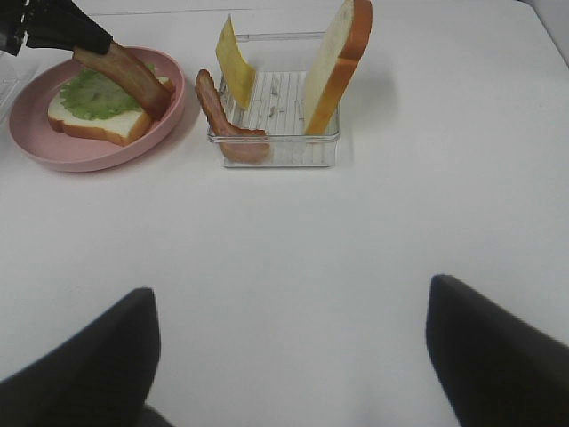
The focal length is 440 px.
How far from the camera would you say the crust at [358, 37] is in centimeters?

Around 40.6 cm.

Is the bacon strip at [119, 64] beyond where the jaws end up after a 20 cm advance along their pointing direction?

Yep

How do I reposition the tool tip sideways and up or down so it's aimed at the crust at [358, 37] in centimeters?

Move 7.4 cm right and 6.3 cm up to align with the crust at [358, 37].

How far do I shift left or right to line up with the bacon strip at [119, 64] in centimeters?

16.7 cm left, roughly.

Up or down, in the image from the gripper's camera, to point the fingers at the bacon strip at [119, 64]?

It's up.

